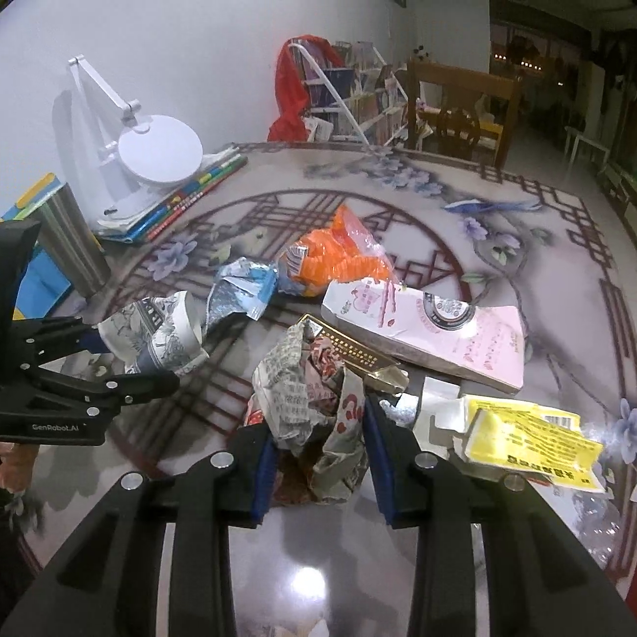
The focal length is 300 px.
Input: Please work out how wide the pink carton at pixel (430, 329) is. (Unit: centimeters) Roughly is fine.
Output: Around 5 cm
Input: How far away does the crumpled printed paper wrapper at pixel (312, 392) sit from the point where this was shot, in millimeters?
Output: Around 97 mm
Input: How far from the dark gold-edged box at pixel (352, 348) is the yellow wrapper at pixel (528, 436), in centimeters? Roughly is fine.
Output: Around 13 cm
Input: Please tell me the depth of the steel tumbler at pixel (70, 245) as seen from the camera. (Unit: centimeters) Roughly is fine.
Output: Around 30 cm
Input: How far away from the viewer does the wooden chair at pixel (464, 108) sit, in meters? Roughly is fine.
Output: Around 0.74 m
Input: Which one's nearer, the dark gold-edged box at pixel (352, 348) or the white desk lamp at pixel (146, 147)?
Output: The dark gold-edged box
